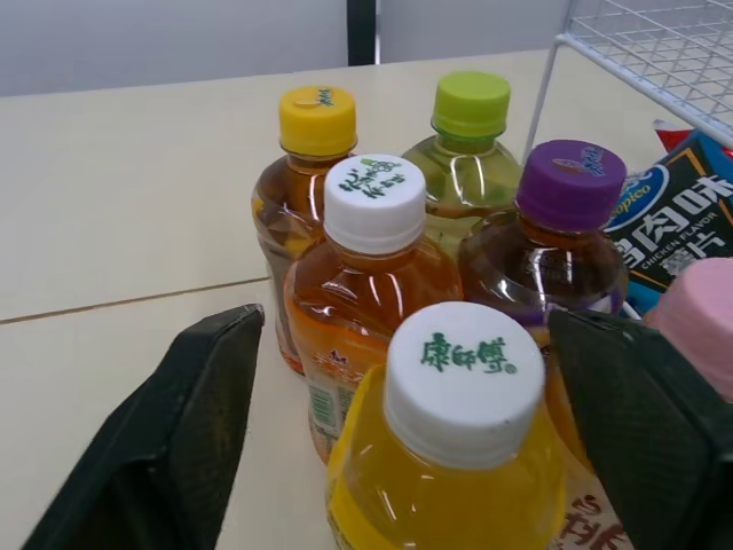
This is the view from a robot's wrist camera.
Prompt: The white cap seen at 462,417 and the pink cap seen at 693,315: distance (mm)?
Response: Approximately 57 mm

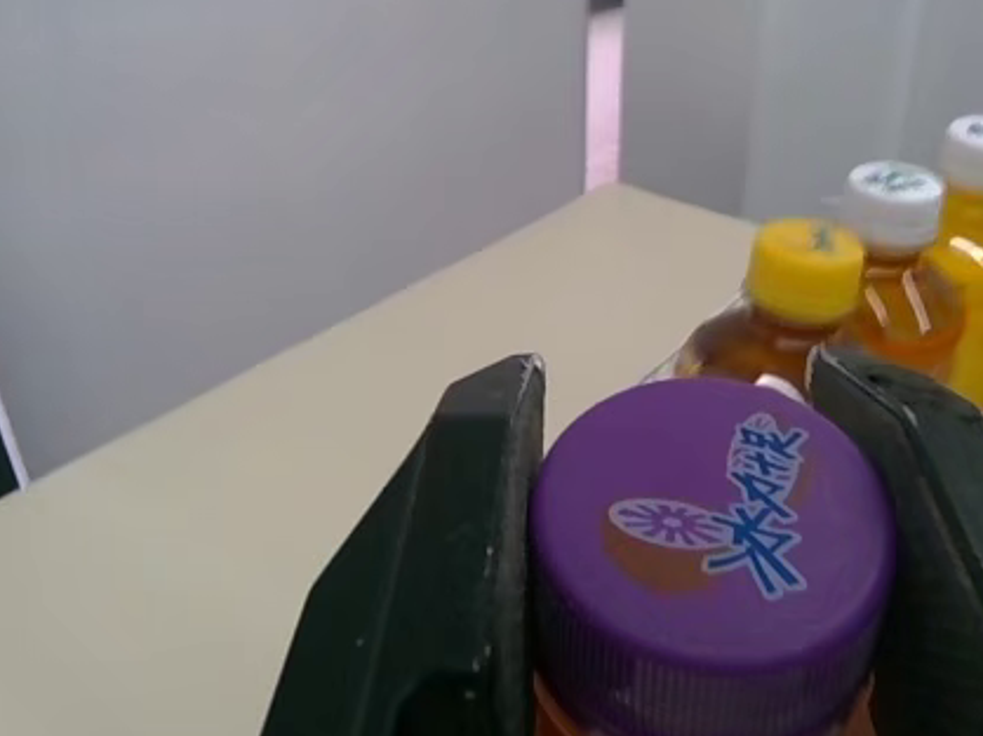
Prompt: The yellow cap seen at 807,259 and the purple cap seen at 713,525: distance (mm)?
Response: Approximately 186 mm

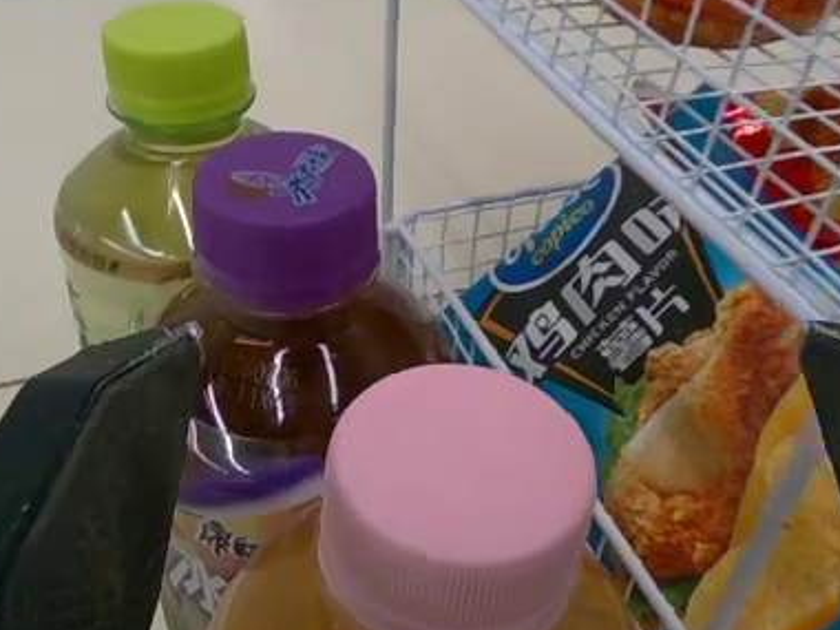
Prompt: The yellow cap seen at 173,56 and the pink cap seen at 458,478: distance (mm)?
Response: Approximately 115 mm

